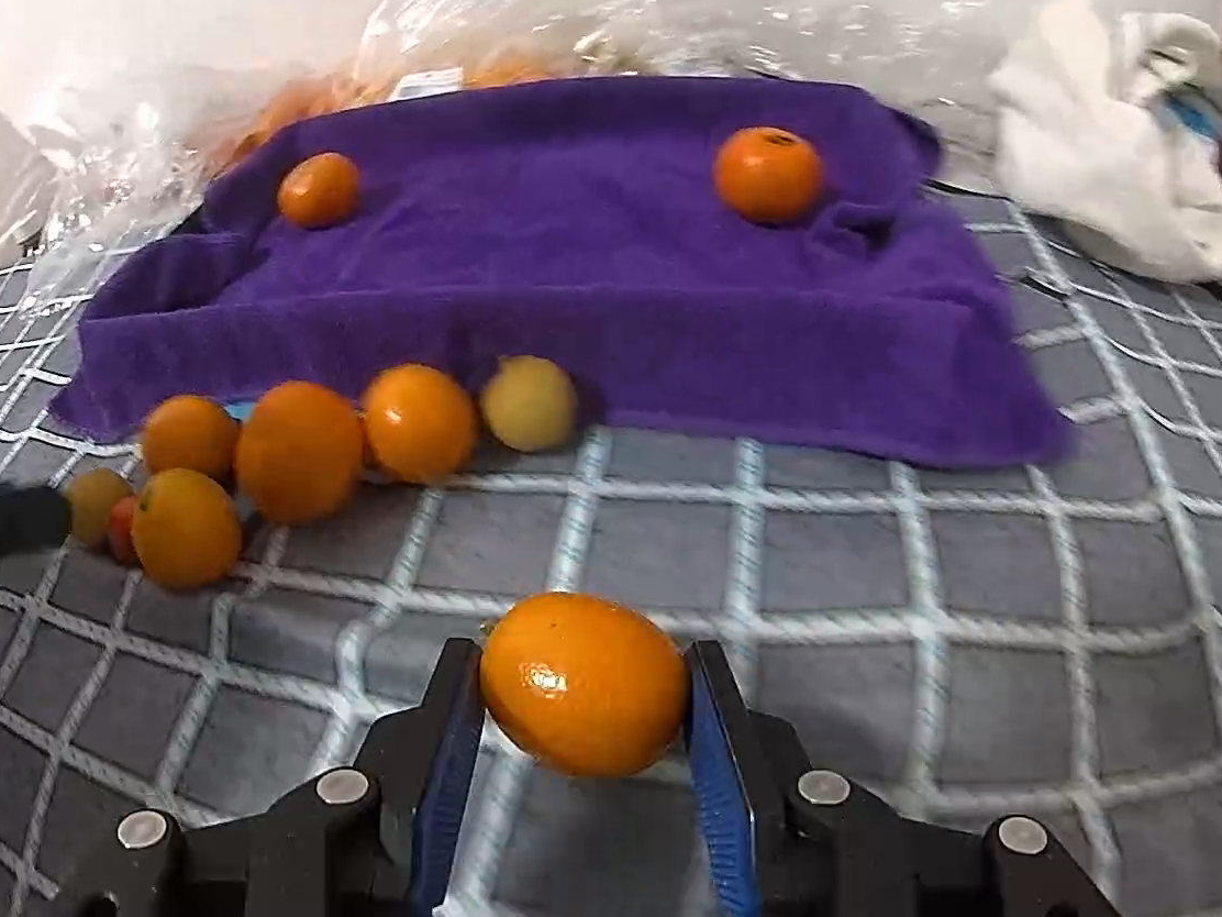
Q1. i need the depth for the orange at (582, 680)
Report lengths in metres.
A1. 0.102 m

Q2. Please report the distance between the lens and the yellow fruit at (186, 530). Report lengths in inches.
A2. 6.2 in

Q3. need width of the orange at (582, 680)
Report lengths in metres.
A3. 0.035 m

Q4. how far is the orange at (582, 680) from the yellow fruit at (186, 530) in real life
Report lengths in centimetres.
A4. 12.0 cm

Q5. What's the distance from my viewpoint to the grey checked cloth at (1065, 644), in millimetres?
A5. 126 mm

